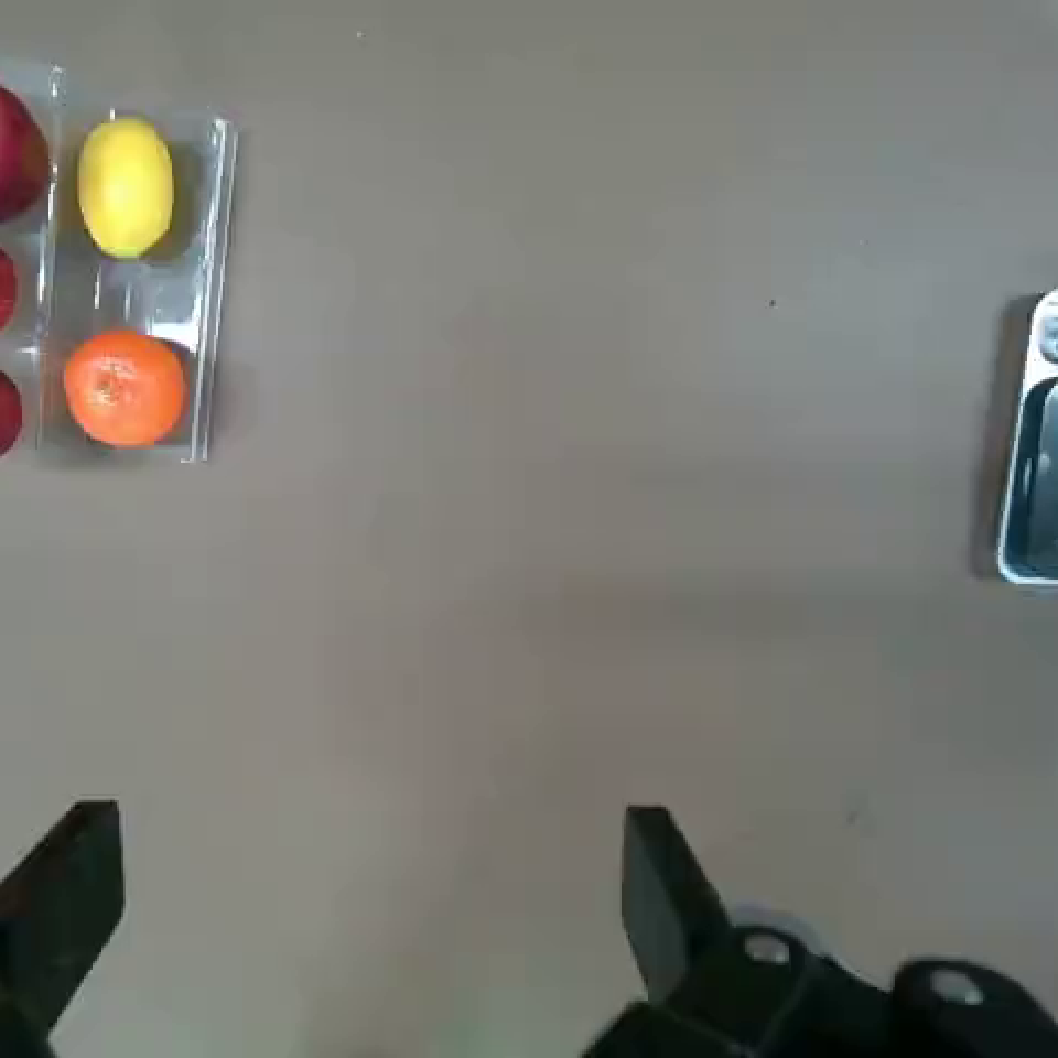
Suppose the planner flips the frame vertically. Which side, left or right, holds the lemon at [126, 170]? left
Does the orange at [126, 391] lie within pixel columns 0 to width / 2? yes
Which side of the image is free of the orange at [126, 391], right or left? right
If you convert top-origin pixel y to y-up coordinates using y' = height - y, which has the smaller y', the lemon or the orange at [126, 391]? the orange
